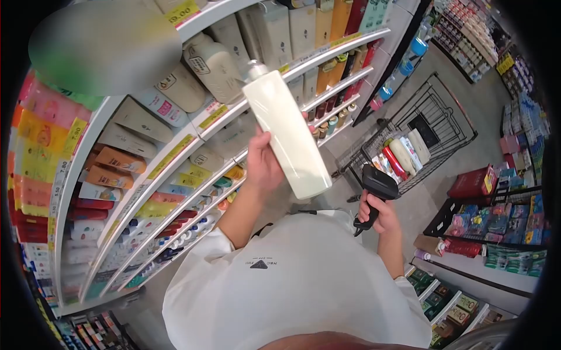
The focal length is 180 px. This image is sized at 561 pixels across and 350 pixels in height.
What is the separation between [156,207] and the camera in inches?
24.48

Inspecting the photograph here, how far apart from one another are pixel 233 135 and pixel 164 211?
51.5 cm

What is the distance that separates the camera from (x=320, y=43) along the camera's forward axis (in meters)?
0.42

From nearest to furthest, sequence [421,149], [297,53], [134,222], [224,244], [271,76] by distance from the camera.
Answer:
[271,76] < [224,244] < [297,53] < [134,222] < [421,149]

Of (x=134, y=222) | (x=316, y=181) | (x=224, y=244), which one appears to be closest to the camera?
(x=316, y=181)

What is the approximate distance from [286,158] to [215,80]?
259mm

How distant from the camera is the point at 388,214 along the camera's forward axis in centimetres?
33.6

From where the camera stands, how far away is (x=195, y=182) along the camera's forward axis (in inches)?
27.33

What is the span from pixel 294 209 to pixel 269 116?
1309 mm

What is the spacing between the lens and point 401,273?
1.134 ft

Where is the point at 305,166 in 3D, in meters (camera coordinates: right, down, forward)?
(0.039, -0.022, 0.288)

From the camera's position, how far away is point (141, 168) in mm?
455

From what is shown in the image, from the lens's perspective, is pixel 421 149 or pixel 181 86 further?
pixel 421 149

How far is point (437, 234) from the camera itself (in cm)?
112.5

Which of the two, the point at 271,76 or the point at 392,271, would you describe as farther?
the point at 392,271

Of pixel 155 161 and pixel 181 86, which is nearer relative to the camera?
pixel 181 86

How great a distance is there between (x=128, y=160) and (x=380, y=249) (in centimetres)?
77.0

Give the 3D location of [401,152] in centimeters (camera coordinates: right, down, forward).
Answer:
(68.0, -15.8, 84.7)

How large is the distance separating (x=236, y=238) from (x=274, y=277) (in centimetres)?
18.1

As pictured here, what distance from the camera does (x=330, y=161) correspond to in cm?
152.7

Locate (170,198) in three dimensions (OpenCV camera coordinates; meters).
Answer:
(-0.466, 0.080, 0.649)

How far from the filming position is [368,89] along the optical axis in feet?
3.13

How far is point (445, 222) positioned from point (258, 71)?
6.507ft
